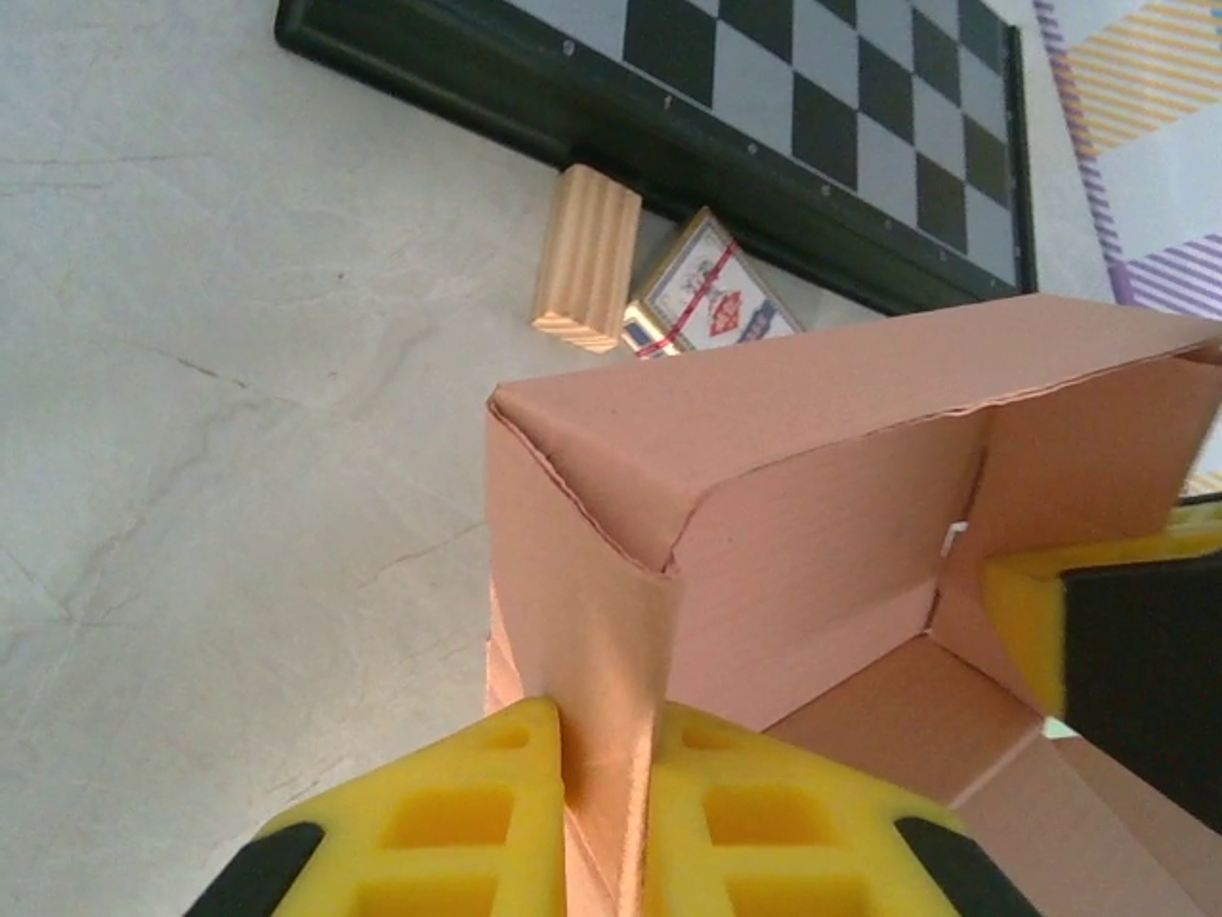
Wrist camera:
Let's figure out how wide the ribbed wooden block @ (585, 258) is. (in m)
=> ~0.033m
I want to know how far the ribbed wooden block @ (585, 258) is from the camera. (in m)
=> ~0.257m
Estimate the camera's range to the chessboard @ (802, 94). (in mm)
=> ~296mm
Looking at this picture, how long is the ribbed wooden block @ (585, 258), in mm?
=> ~63mm
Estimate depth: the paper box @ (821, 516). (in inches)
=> ~6.4in
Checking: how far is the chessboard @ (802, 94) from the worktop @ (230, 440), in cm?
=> ~24.7cm
